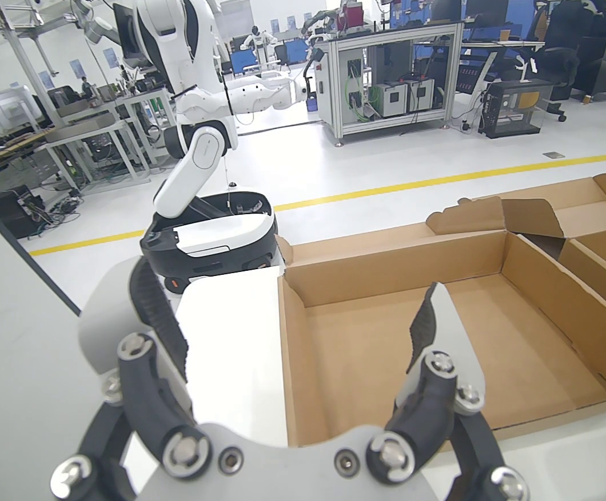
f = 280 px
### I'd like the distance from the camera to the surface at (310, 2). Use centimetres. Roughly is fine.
448 cm.

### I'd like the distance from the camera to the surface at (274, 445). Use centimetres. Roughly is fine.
27 cm.

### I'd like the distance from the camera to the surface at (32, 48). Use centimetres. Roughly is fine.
344 cm.

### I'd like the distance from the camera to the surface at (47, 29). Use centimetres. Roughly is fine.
312 cm.

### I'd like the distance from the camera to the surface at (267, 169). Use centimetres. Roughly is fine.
280 cm.

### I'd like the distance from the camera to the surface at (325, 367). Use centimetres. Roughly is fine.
31 cm.

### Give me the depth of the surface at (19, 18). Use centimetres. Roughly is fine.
292 cm.

